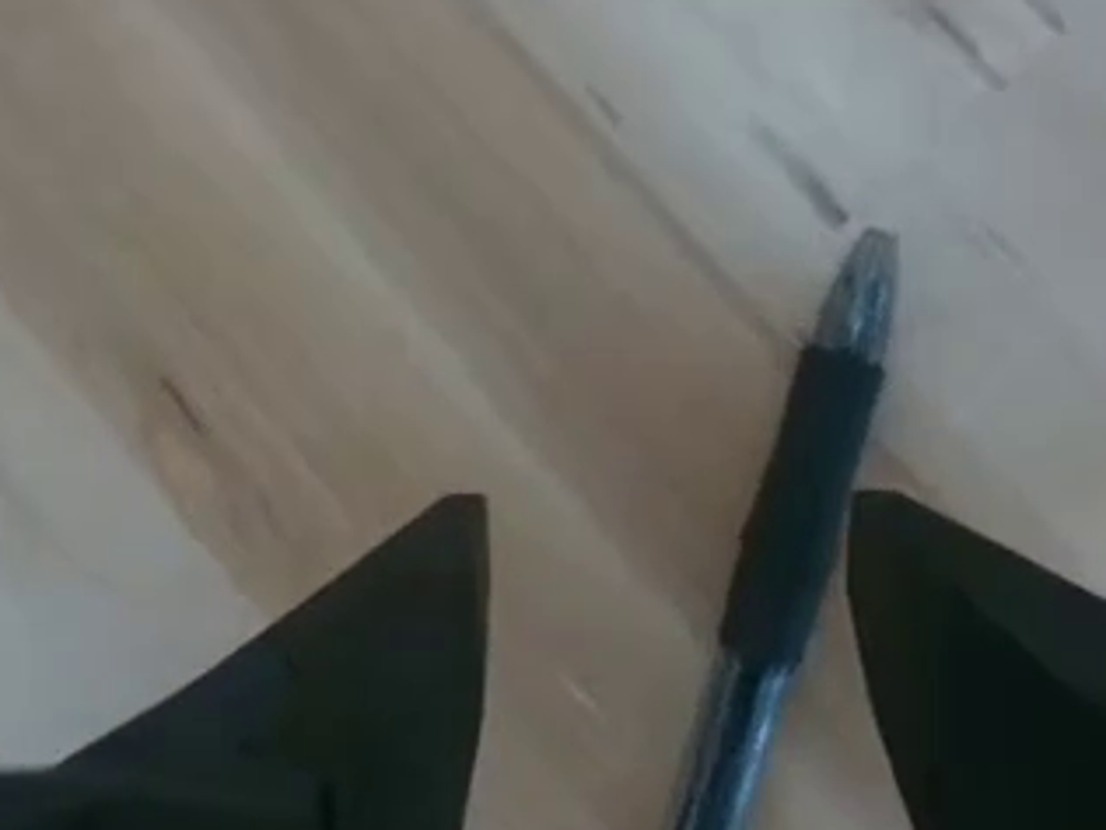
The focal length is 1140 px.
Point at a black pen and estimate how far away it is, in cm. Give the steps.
Position in the image: (785, 534)
Opposite edges: (728, 585), (819, 608)
Span in the image = sqrt((819 - 728)^2 + (608 - 585)^2) = 94 px
Real span ≈ 1.2 cm
Distance from the camera = focal length * real span / span in the image = 1140 * 1.2 / 94 = 14.6 cm
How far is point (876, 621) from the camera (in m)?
0.098
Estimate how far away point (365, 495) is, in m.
0.153
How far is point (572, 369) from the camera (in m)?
0.150
